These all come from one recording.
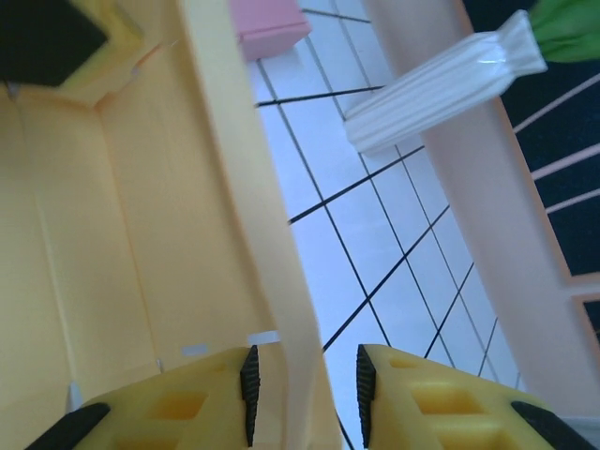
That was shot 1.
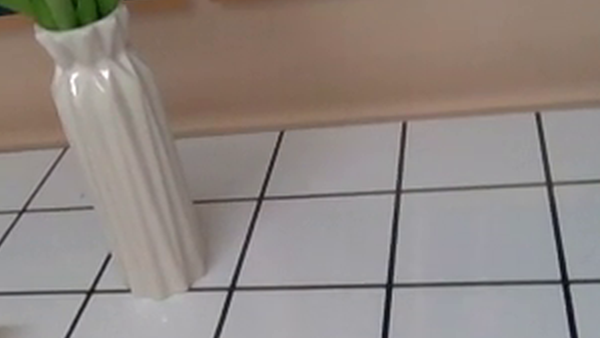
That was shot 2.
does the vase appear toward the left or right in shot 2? Left.
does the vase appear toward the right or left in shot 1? Right.
